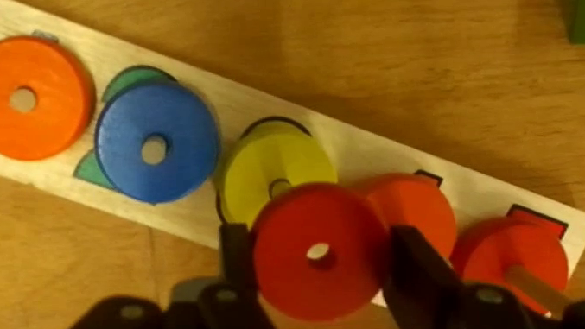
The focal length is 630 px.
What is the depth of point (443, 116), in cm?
21.6
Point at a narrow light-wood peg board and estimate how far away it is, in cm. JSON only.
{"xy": [366, 155], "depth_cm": 20.5}
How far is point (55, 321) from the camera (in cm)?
22.5
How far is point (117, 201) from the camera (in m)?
0.20
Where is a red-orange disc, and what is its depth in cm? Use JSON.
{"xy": [321, 245], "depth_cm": 16.2}
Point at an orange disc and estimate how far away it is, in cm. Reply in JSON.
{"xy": [25, 66], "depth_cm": 18.6}
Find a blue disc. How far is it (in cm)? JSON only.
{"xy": [155, 113], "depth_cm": 18.9}
